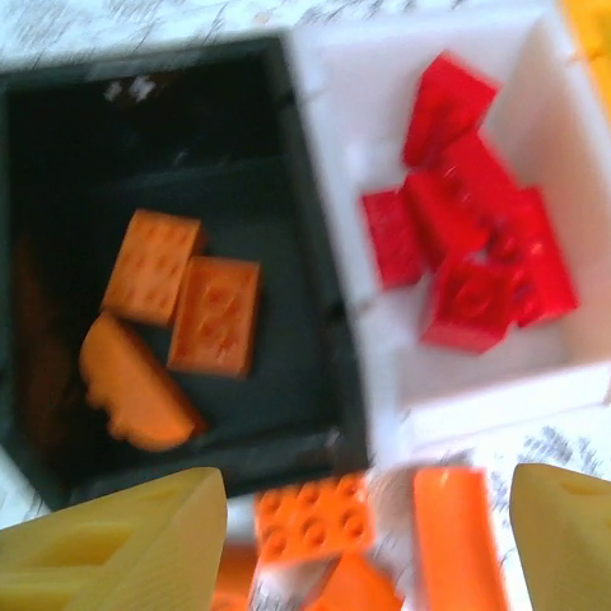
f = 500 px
Could a small leftward step, from the camera's view, help line the gripper up with the red legos at (483, 243)? no
From the camera's perspective, should a hand pushing the red legos at (483, 243) sideways toward the gripper start on its right or left side? right
To put the white bin at (584, 293) dead centre, is aiming the camera a bit more to the left the correct fix? no
